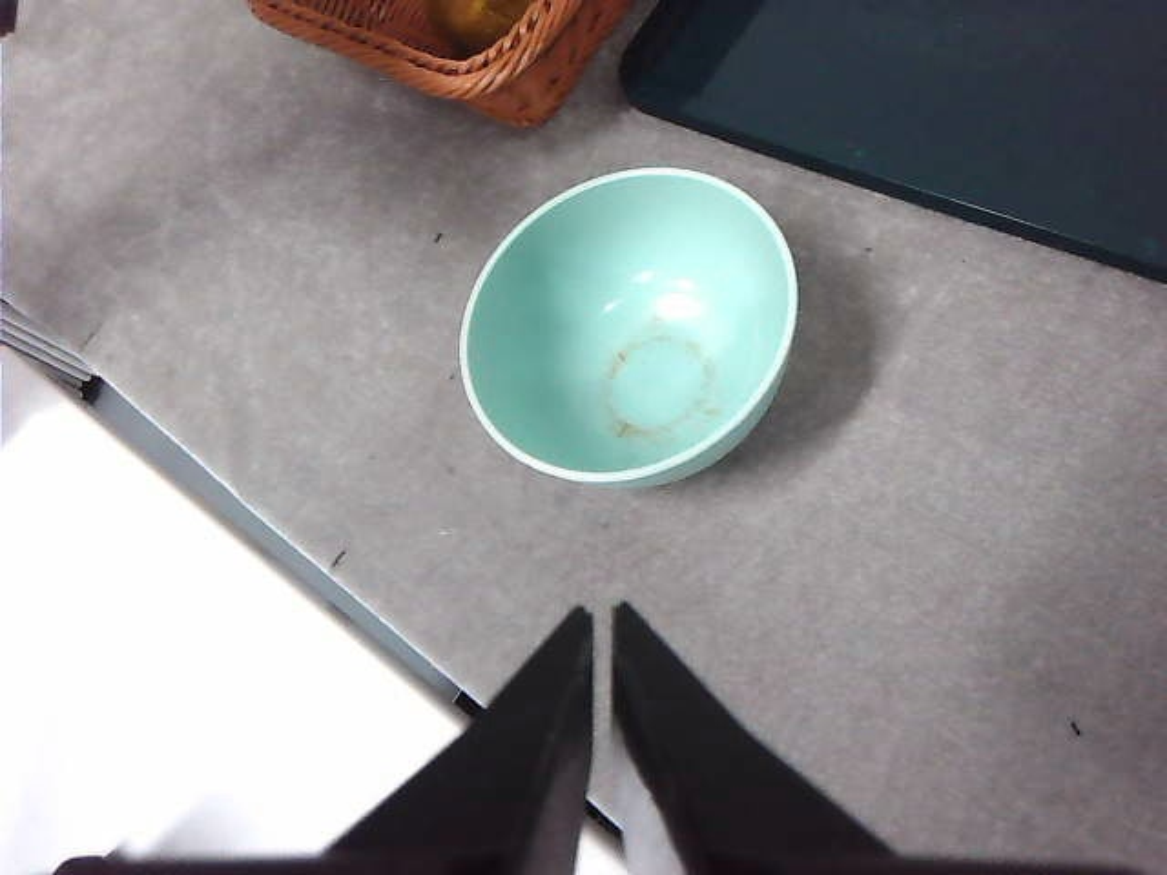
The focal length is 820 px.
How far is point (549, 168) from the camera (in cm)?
38.7
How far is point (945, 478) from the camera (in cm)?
28.0
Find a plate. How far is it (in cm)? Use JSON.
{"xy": [949, 110], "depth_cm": 32.6}
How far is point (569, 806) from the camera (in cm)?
9.5
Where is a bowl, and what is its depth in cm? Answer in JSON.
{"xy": [629, 327], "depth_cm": 33.1}
